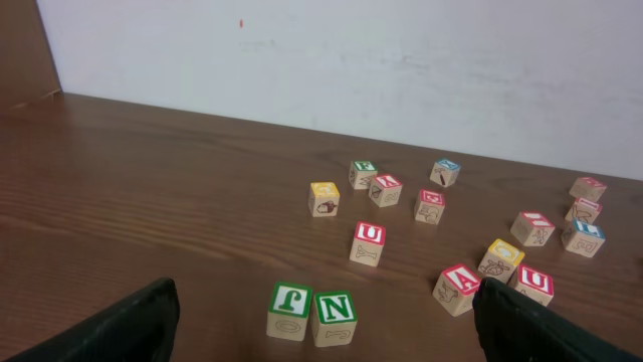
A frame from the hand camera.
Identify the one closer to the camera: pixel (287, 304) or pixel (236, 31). Pixel (287, 304).
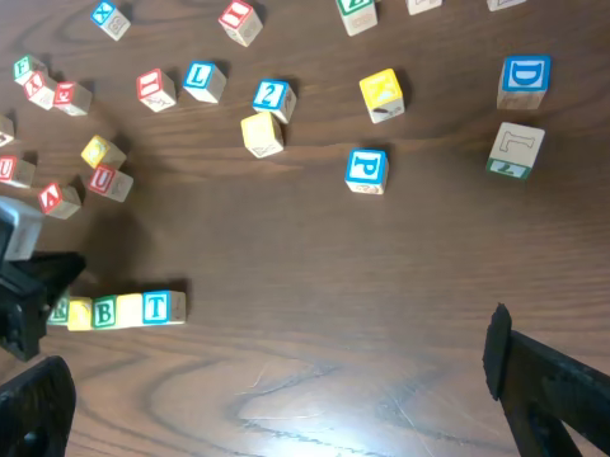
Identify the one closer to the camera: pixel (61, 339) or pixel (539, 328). Pixel (539, 328).
